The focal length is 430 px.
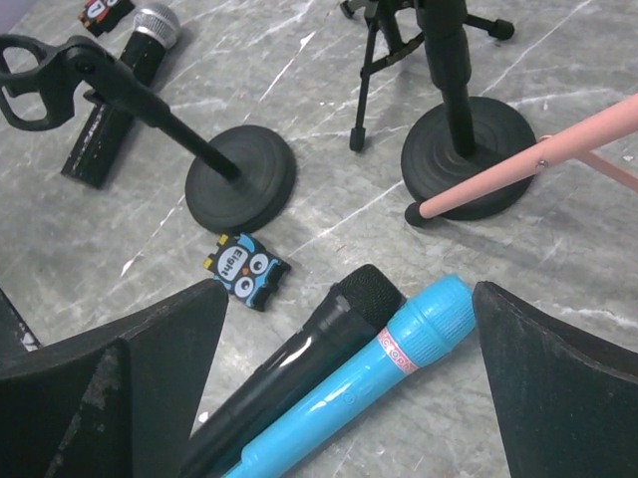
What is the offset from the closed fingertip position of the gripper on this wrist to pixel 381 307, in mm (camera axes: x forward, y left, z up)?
(153, -35, -30)

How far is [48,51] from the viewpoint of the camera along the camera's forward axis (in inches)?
10.85

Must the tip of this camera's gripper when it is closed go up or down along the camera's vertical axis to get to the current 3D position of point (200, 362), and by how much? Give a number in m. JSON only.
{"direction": "down", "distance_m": 0.019}

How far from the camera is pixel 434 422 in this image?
298mm

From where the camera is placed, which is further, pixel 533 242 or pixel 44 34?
pixel 44 34

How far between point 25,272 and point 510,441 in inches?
21.63

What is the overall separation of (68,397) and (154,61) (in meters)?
0.522

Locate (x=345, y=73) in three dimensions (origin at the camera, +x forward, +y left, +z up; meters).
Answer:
(0.435, -0.027, 0.168)

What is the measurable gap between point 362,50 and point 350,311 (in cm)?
28.0

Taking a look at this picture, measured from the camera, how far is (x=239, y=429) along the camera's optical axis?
12.61 inches

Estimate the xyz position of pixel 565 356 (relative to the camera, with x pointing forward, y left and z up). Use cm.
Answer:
(7.8, -4.7, -2.2)

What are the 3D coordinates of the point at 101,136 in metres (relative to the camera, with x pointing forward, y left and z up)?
(0.495, 0.236, 0.112)

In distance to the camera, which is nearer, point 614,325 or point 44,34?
point 614,325

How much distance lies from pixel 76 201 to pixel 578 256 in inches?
20.41

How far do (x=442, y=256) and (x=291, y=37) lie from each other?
0.307m

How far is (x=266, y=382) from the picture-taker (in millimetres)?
320

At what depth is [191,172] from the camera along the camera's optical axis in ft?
1.466

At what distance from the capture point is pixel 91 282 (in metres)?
0.468

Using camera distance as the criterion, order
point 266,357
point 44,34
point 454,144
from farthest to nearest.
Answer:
point 44,34 > point 266,357 > point 454,144

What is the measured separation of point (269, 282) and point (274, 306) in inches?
0.89

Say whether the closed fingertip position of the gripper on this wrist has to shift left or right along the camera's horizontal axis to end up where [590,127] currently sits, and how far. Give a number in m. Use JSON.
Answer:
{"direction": "right", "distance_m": 0.103}

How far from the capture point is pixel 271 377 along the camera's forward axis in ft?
1.045

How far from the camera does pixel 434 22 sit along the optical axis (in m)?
0.217

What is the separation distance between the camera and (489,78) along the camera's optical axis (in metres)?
0.371

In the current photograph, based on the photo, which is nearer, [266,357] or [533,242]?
[533,242]

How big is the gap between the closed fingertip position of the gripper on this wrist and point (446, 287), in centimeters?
15.8

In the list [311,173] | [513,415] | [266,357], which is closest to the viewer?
[513,415]
